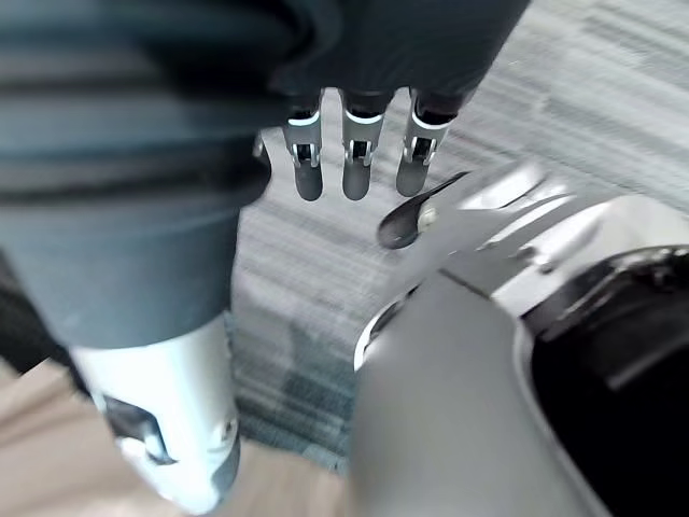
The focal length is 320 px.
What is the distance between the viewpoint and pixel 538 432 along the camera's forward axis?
0.10m

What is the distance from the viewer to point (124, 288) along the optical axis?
58mm

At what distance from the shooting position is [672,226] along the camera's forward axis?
0.522ft

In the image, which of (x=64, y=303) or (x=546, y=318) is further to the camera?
(x=546, y=318)

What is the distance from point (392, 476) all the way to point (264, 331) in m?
0.53

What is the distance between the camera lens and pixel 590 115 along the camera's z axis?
1.699 feet

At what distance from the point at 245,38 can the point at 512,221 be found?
0.20m

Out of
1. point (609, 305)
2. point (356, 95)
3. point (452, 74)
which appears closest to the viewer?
point (452, 74)

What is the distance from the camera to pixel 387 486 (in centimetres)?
12.3

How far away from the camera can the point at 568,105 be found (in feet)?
1.71

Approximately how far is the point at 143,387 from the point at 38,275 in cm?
3.1

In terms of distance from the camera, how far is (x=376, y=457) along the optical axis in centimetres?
13.4

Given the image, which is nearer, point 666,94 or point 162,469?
point 162,469

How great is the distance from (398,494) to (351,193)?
0.440 ft

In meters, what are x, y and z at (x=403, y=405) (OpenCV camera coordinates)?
(0.029, 0.058, 0.140)

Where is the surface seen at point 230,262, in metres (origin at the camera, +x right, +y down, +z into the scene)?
(-0.023, -0.002, 0.071)

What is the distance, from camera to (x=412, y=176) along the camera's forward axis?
14.9cm
